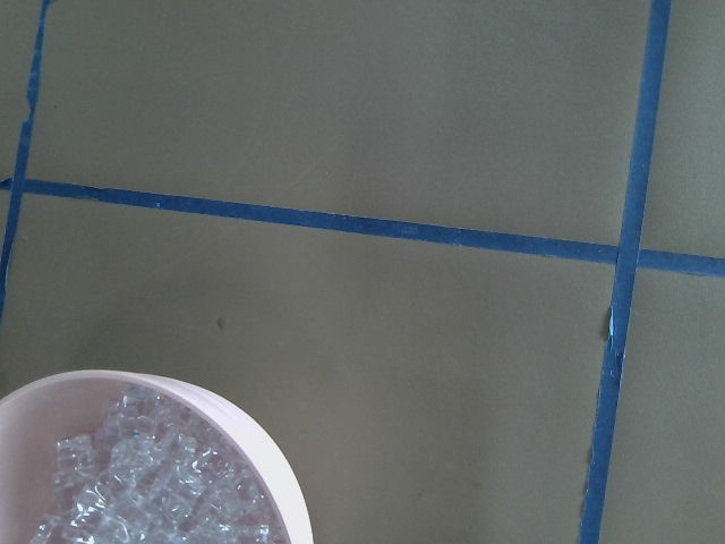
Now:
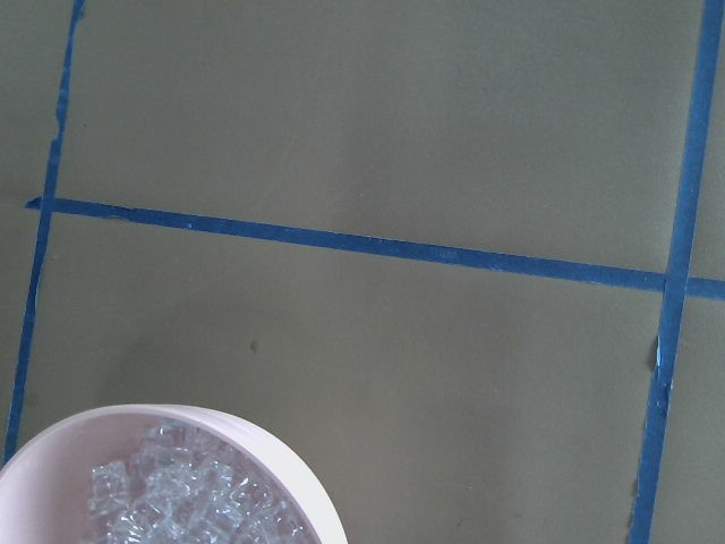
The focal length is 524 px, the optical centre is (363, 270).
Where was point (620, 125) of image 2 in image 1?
[574, 103]
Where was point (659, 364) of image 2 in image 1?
[612, 334]
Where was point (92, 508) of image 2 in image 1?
[57, 481]
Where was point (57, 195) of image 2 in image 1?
[27, 176]
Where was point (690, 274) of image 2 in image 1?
[641, 247]
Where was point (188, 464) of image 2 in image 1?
[152, 436]
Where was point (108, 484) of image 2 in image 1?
[73, 456]
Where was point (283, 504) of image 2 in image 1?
[245, 473]
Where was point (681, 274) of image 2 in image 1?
[633, 247]
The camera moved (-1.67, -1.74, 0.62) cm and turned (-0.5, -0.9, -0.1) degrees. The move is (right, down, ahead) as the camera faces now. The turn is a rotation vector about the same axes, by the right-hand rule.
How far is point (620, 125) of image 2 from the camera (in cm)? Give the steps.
Match in image 1: (574, 103)
Lens distortion: small
Corrected for the turn = (574, 103) rotated by (0.5, 0.9, 0.1) degrees = (585, 97)
Shift in x = 585 − 620 = -35 px
Pixels from centre = 585 − 363 = 222 px
Depth = (focal length × move right − pixels from centre × move ahead) / shift = (524 × (-1.67) − 222 × 0.62) / (-35) = (-875.08 − 137.64) / (-35) = -1012.72 / (-35) = 28.9 cm
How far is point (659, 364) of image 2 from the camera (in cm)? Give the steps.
Match in image 1: (612, 334)
Lens distortion: small
Corrected for the turn = (612, 334) rotated by (0.5, 0.9, 0.1) degrees = (622, 330)
Shift in x = 622 − 659 = -37 px
Pixels from centre = 622 − 363 = 259 px
Depth = (focal length × move right − pixels from centre × move ahead) / shift = (524 × (-1.67) − 259 × 0.62) / (-37) = (-875.08 − 160.58) / (-37) = -1035.66 / (-37) = 28.0 cm
